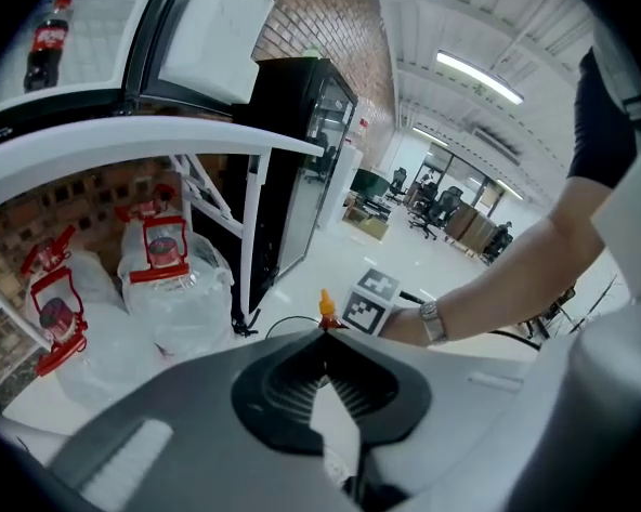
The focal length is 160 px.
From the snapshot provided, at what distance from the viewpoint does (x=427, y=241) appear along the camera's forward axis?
9.041ft

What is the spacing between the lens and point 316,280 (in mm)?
1064

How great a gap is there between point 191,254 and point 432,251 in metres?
3.039

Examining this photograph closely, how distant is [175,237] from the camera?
29.7cm

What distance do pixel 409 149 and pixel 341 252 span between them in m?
4.727

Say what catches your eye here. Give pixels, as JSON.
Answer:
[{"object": "black glass-door fridge", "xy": [305, 134]}]

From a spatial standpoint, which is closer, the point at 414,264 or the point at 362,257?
the point at 362,257

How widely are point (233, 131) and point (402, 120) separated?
584.3 cm

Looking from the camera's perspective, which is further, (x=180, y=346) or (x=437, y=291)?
(x=437, y=291)

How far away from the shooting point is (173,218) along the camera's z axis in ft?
0.985

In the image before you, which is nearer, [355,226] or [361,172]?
[355,226]

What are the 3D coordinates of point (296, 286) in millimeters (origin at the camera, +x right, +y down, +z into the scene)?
(-146, 183, 964)

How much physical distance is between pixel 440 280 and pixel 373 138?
8.851 ft

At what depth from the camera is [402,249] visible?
2.030 m

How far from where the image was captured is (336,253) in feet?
4.567

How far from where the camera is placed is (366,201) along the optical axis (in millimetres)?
1866

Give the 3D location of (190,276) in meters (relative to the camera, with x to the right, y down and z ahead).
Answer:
(-0.270, 0.044, 0.284)

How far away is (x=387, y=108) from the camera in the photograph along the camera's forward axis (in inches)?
93.18
